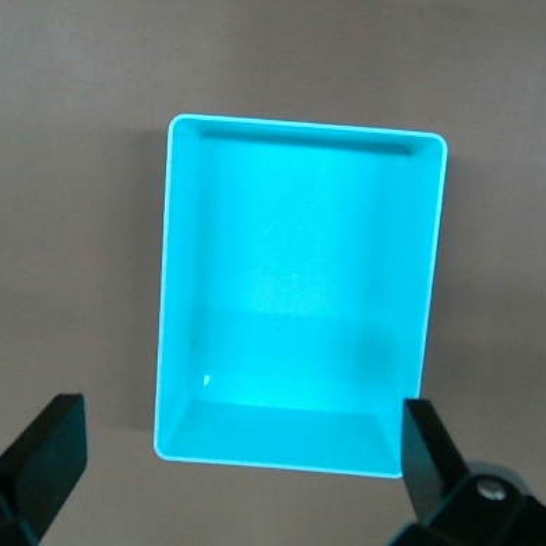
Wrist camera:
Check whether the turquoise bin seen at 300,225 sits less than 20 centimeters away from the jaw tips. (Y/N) N
